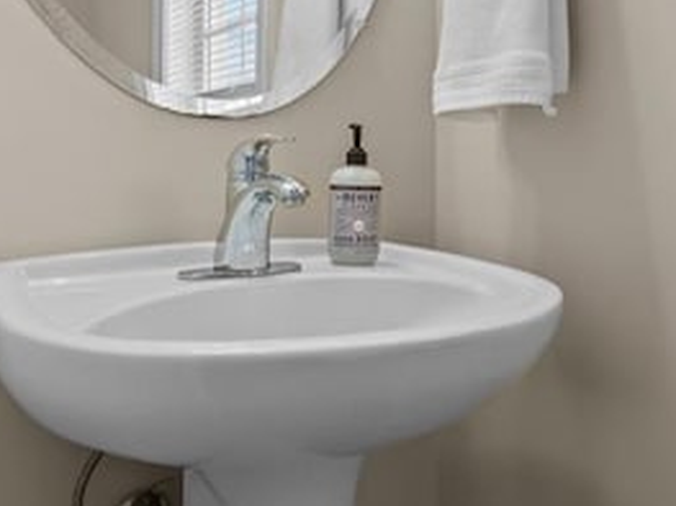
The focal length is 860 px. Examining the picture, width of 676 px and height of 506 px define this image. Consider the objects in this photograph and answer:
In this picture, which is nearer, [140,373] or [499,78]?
[140,373]

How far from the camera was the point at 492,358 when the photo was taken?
818 millimetres

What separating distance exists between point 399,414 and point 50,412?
0.33 m

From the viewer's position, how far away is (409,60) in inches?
55.7

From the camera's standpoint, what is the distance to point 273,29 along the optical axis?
4.23ft

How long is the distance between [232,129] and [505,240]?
435 millimetres

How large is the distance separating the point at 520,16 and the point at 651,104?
21 centimetres

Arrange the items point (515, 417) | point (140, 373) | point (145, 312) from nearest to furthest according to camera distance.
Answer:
point (140, 373) → point (145, 312) → point (515, 417)

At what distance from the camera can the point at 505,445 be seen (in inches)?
52.3

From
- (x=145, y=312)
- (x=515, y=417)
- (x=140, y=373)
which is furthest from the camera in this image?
(x=515, y=417)

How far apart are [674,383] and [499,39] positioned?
508mm

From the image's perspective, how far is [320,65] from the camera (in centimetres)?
133

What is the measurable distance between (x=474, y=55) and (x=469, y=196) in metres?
0.28

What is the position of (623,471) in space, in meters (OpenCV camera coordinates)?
(0.38, 0.29, 1.13)

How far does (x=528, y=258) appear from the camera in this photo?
1.26 m

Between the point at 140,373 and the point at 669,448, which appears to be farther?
the point at 669,448

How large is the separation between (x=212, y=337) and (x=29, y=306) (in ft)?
0.73

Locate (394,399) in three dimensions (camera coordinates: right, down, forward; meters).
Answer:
(0.05, 0.13, 0.77)

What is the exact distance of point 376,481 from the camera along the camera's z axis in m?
1.42

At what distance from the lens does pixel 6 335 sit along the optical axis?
0.87 meters

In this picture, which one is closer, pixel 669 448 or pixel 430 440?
pixel 669 448

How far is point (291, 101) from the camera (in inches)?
51.5

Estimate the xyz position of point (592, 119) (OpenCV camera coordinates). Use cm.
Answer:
(35, -19, 115)
